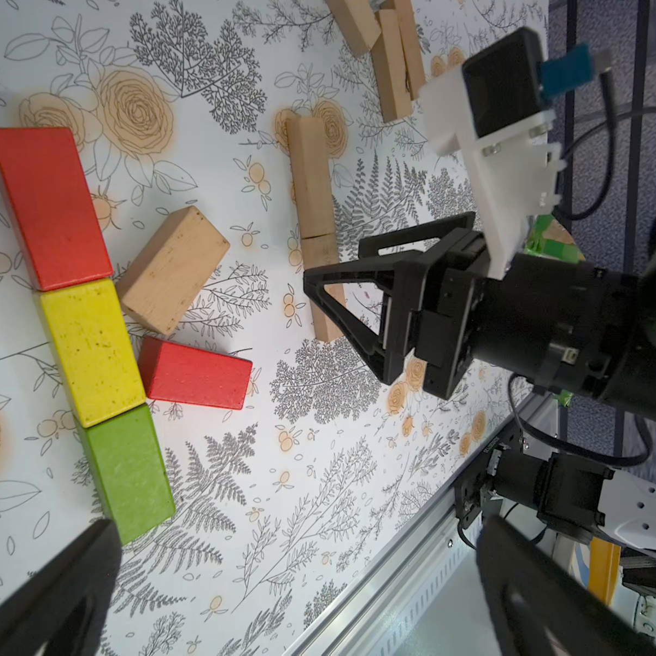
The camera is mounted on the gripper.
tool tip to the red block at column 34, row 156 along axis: 4 inches
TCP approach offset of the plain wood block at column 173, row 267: 5 inches
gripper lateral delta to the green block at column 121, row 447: left: 3 inches
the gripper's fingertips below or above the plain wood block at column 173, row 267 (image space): below
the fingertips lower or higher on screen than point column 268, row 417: lower
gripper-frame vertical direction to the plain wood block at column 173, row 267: up
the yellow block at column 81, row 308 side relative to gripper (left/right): left
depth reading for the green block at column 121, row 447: 7 inches
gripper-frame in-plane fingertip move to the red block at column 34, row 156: left: 4 inches, then up: 3 inches
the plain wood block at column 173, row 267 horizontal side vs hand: left
